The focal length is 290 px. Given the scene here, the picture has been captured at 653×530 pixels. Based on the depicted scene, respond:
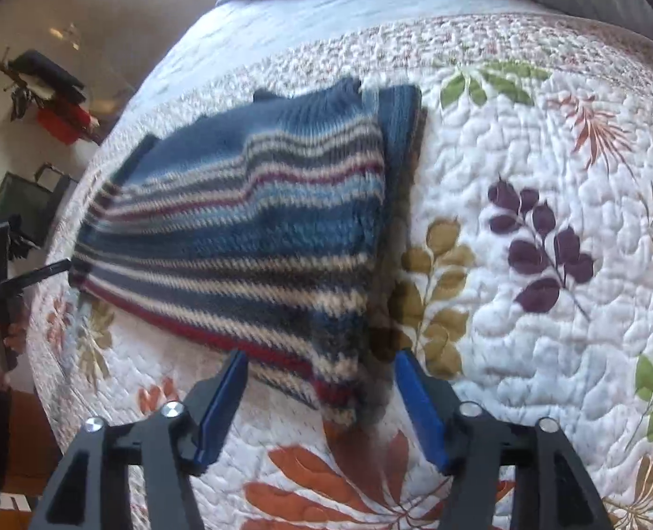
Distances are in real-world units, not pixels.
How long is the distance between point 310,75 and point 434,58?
165 millimetres

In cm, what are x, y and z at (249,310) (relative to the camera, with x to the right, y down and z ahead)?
(-5.0, 2.9, 18.3)

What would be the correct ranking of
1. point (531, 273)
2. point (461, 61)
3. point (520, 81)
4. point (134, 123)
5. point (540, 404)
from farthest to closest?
point (134, 123)
point (461, 61)
point (520, 81)
point (531, 273)
point (540, 404)

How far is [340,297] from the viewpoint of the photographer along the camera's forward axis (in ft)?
0.50

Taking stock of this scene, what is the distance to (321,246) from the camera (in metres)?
0.17

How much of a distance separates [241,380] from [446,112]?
0.25 metres

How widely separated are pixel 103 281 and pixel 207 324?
23.9cm

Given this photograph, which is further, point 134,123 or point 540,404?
point 134,123

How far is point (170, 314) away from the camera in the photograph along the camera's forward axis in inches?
8.59

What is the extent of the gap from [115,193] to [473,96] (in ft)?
1.65

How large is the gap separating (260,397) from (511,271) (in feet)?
0.59

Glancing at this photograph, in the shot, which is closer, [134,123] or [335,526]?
[335,526]

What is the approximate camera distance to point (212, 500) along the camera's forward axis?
165mm

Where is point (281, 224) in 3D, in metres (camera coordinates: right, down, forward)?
(-0.029, -0.026, 0.184)

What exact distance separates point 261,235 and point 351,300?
80 mm

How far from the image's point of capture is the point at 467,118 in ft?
0.64

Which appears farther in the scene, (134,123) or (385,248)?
(134,123)

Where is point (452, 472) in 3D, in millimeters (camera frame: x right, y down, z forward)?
(34, 55, 57)

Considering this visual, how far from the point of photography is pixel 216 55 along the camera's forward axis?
59.7 centimetres

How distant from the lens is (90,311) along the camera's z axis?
0.33m

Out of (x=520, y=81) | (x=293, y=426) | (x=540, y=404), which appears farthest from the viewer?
(x=520, y=81)

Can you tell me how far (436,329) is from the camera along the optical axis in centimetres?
14.9

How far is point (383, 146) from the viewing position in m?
0.19
